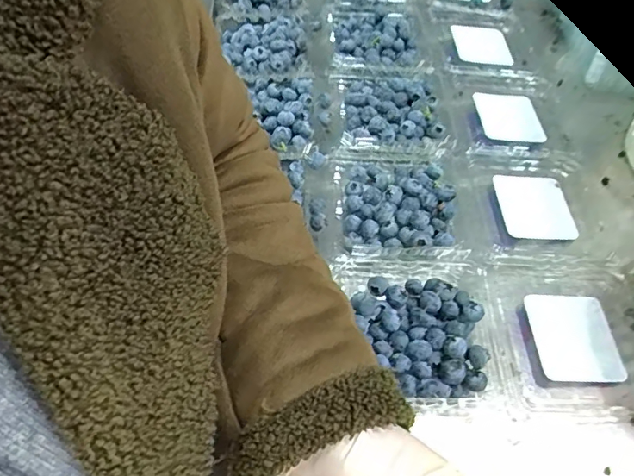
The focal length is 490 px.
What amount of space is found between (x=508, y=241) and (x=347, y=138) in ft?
0.572

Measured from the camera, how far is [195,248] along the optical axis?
0.605ft

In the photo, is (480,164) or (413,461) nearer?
(413,461)

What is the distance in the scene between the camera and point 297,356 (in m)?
0.226

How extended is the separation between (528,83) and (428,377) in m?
0.380

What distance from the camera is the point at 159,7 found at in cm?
18.0

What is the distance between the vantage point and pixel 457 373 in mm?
343

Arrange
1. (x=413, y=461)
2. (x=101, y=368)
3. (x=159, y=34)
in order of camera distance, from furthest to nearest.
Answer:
(x=413, y=461)
(x=159, y=34)
(x=101, y=368)

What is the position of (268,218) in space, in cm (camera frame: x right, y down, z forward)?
(-2.8, -1.1, 28.4)

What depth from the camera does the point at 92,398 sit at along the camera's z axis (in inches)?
5.85

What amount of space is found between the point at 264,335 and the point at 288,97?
33.5 cm

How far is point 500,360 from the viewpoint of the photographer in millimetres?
368

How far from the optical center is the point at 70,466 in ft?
0.535

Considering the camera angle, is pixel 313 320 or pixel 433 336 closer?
pixel 313 320

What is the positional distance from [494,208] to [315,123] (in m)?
0.193

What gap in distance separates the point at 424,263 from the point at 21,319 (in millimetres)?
320

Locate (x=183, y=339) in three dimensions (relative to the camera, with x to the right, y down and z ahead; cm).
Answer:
(-4.9, 3.7, 18.2)

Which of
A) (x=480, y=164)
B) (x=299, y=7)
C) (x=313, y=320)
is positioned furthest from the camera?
(x=299, y=7)

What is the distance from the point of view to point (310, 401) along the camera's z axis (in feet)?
0.694

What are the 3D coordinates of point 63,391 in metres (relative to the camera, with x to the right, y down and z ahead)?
(-0.074, 0.045, 0.145)

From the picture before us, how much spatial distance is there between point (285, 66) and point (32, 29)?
0.436 meters

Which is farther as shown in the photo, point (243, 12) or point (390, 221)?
point (243, 12)

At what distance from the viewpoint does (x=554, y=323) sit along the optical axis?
384 mm
